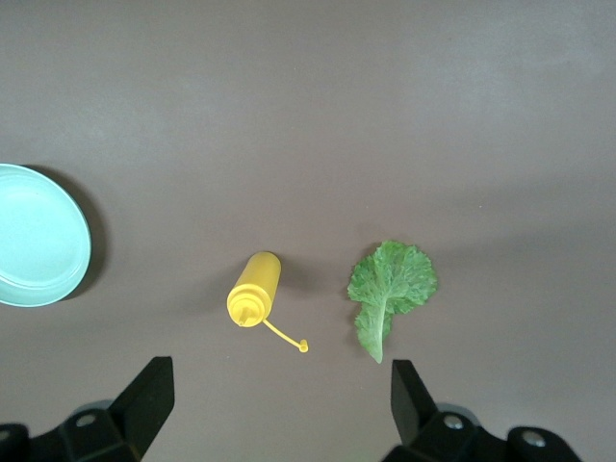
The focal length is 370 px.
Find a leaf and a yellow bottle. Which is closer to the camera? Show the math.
Leaf: pixel (395, 281), depth: about 51.4 cm
Yellow bottle: pixel (251, 297), depth: about 38.5 cm
Comparison: 38.5 < 51.4
Closer: yellow bottle
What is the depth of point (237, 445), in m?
0.599
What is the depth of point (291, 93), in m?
0.475
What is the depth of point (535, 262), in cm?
52.6
